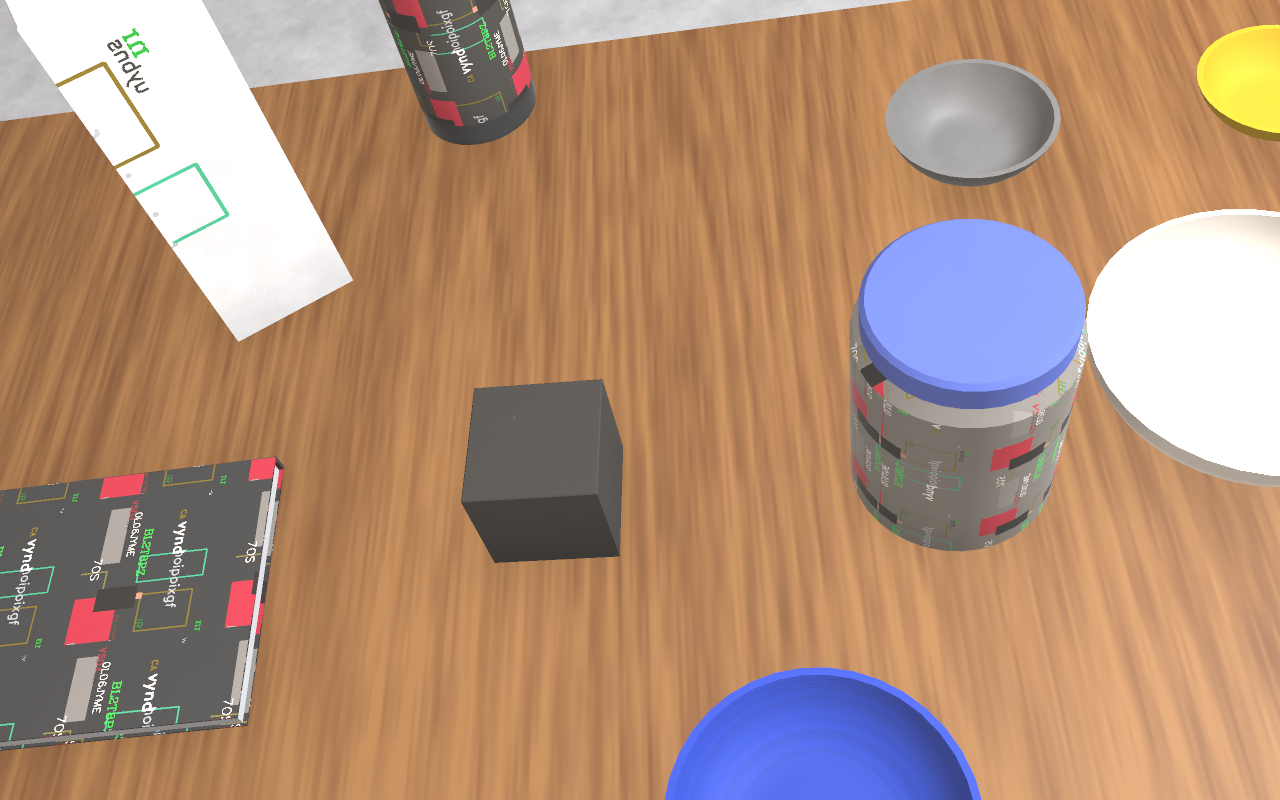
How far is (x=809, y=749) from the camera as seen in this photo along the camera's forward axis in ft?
1.539

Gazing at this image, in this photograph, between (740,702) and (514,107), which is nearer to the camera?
(740,702)

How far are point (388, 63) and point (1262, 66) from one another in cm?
146.2

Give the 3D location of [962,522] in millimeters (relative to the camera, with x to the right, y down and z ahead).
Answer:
(130, 49, 484)

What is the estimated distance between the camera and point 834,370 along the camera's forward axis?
0.572 metres

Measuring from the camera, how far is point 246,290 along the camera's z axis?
61.8 centimetres

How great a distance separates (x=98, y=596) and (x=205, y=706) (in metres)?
0.085

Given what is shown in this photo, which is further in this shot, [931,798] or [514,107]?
[514,107]

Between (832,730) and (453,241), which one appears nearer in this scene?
(832,730)

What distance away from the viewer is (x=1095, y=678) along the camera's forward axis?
47.3 centimetres

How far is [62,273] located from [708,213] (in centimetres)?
37.3

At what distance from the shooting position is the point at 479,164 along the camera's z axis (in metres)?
0.688

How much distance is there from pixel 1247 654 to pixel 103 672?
478mm

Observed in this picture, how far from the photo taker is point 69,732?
514 millimetres

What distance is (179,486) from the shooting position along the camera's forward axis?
1.898 feet

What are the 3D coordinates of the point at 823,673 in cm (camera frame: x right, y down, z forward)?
(7.1, 10.6, 46.4)

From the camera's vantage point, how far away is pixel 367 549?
0.556 m
